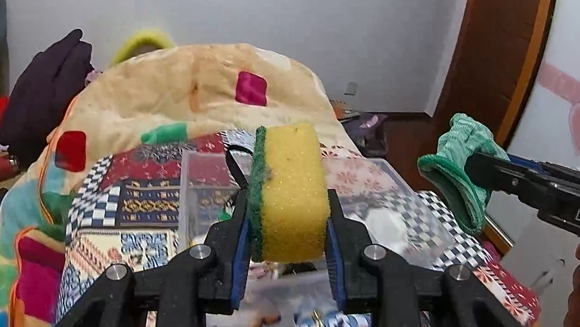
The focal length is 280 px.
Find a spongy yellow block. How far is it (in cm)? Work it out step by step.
Location: (294, 211)
Edge pixels: (262, 194), (326, 192)
Apparent size = √((326 − 262)² + (194 − 192)²) = 64 px
Physical size ≈ 2.3 cm
Distance = focal length × physical size ÷ apparent size = 280 × 2.3 ÷ 64 = 10.1 cm
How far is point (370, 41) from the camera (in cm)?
175.5
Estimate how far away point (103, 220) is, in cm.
25.2
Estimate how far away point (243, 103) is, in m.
0.680
